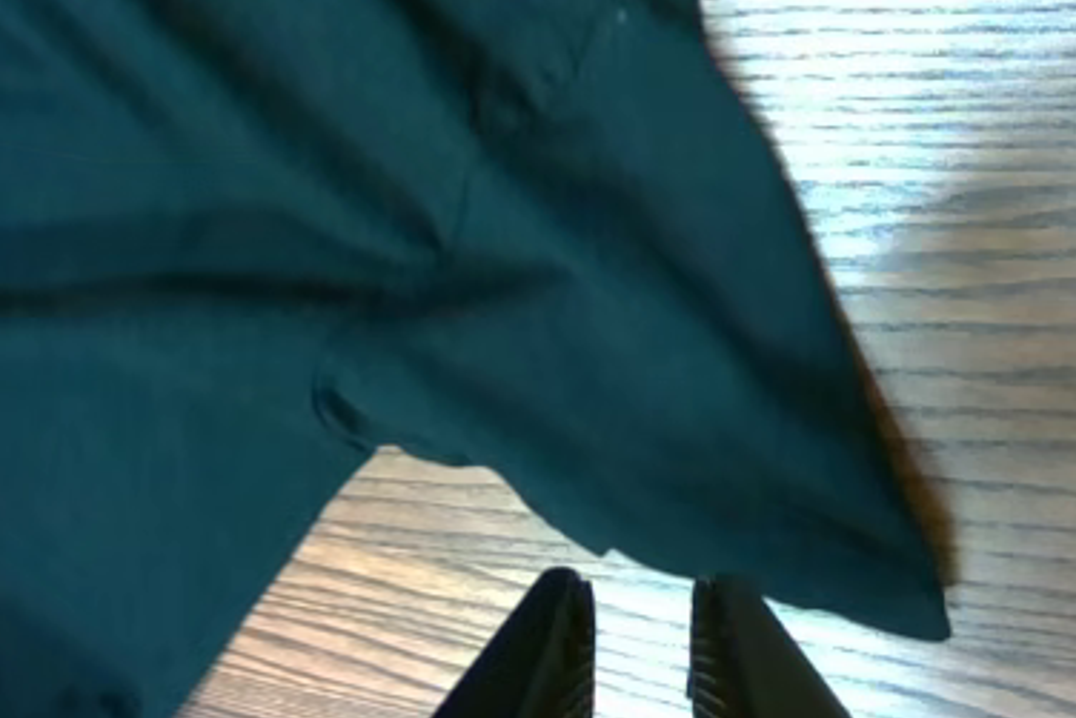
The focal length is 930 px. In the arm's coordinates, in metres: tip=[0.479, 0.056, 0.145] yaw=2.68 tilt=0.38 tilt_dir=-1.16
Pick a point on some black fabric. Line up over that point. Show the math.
Black fabric: at (256, 173)
Where the gripper would land: (815, 313)
Gap right in the image ≈ -0.161 m
Gap up in the image ≈ 0.033 m
Image right, in the arm's axes = (cos(yaw), sin(yaw)) = (cos(2.68), sin(2.68)) = (-0.895, 0.445)
Image up, in the arm's axes = (-sin(yaw), cos(yaw)) = (-0.445, -0.895)
Move = gap right * image right + gap up * image up = -0.161 * (-0.895, 0.445) + 0.033 * (-0.445, -0.895) = (0.129, -0.101) m
Goal = tip + move = (0.479, 0.056) + (0.129, -0.101) = (0.608, -0.045) m
Distance to move = sqrt(0.129^2 + (-0.101)^2) = 0.164 m
Lined up to begin with (within 0.02 m)? 0.164 >= 0.02, so no
